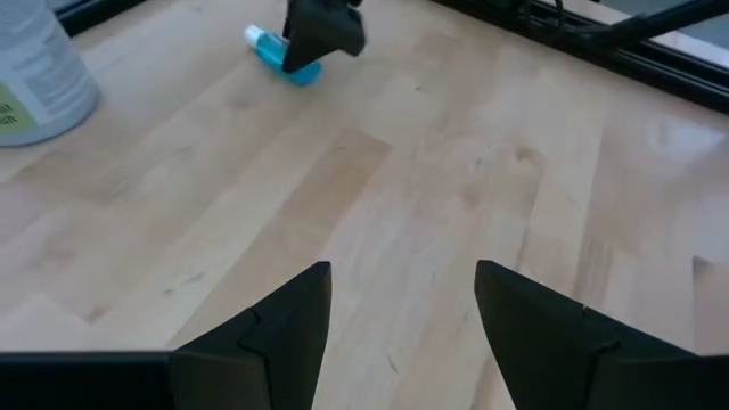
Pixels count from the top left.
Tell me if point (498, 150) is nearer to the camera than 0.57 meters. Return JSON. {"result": true}
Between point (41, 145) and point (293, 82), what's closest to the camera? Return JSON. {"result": "point (41, 145)"}
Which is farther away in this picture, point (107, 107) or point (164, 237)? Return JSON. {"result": "point (107, 107)"}
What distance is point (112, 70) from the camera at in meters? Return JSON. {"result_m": 0.359}
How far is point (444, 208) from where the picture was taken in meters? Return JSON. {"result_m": 0.315}
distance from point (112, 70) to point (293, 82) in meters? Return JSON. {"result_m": 0.176}
